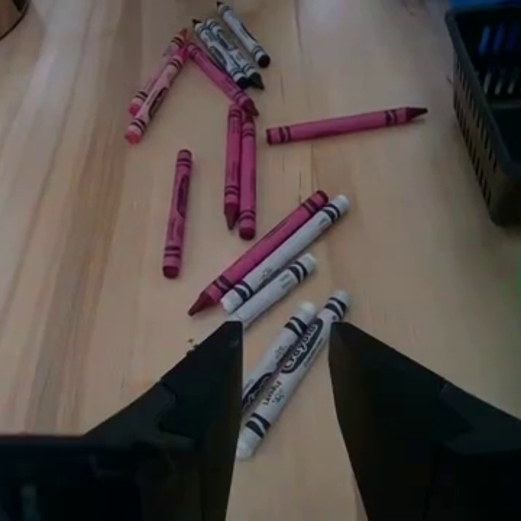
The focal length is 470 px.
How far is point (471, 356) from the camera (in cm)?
19.2
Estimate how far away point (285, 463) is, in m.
0.180
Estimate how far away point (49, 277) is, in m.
0.244
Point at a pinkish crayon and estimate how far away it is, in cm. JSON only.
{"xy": [397, 116], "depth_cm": 26.5}
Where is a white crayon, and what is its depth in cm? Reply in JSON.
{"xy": [333, 210], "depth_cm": 23.4}
